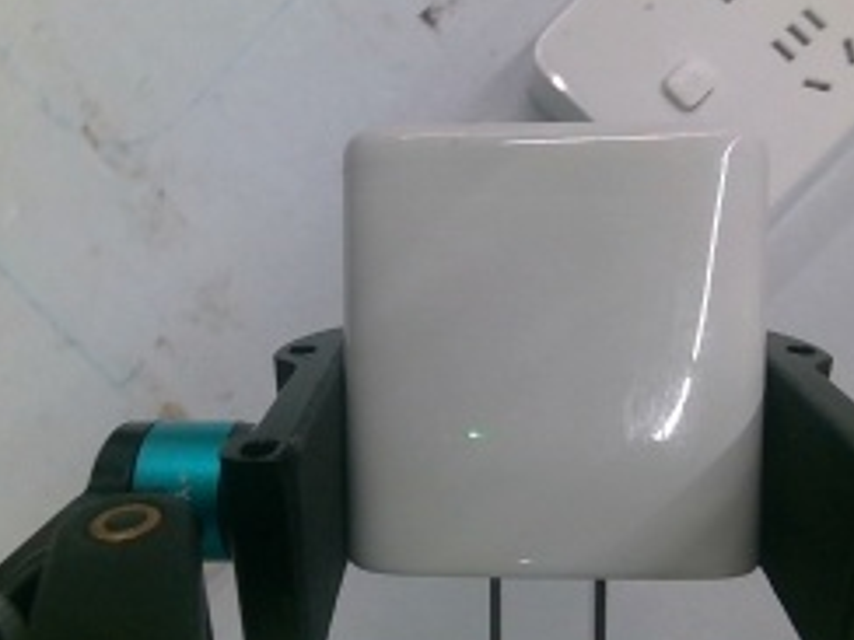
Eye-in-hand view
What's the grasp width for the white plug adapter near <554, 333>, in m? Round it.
about 0.05 m
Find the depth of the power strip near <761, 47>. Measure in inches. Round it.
about 9 in
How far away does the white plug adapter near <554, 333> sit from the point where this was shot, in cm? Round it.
about 9 cm
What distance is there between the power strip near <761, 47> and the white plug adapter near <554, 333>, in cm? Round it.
about 18 cm
